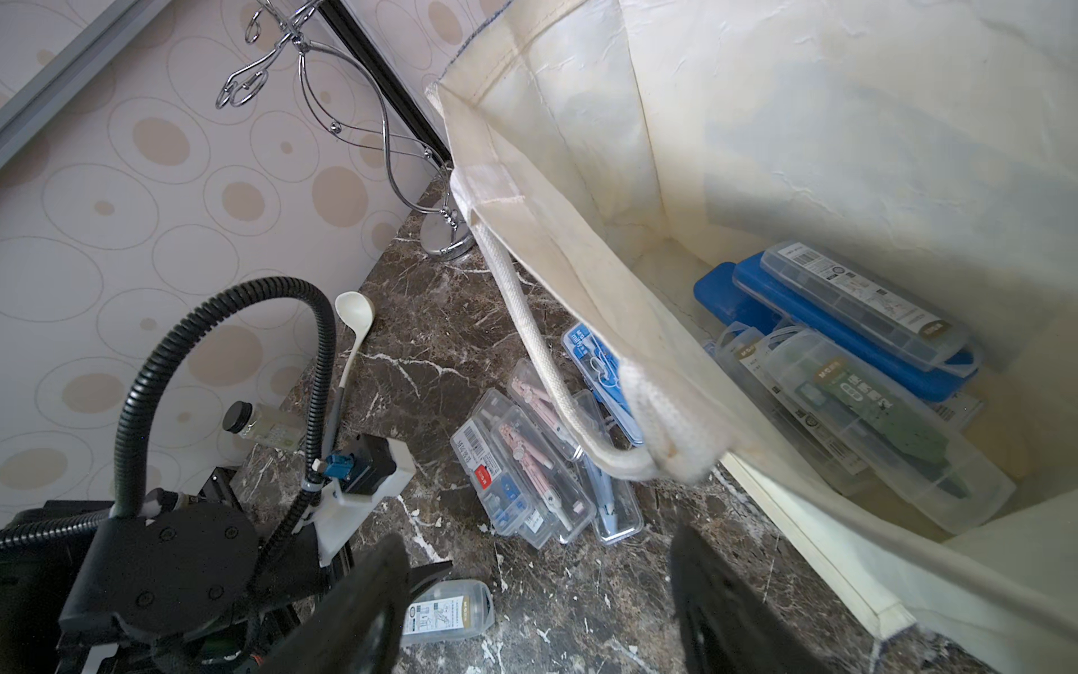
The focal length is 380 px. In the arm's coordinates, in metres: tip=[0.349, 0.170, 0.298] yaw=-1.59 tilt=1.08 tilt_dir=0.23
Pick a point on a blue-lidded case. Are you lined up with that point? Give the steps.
Blue-lidded case: at (597, 363)
Where the gripper would land if it went straight down: (684, 579)
Offset right in the image ~ -0.055 m
Offset up in the image ~ 0.193 m
Image right, in the arm's axes = (cos(yaw), sin(yaw)) = (cos(-1.59), sin(-1.59)) = (-0.019, -1.000)
Image up, in the arm's axes = (-sin(yaw), cos(yaw)) = (1.000, -0.019)
Move = offset right * image right + offset up * image up = -0.055 * (-0.019, -1.000) + 0.193 * (1.000, -0.019) = (0.194, 0.051) m
New position = tip + move = (0.349, 0.170) + (0.194, 0.051) = (0.543, 0.221) m
Distance to move = sqrt(0.194**2 + 0.051**2) = 0.201 m
Lined up (within 0.02 m)? 0.201 >= 0.02, so no
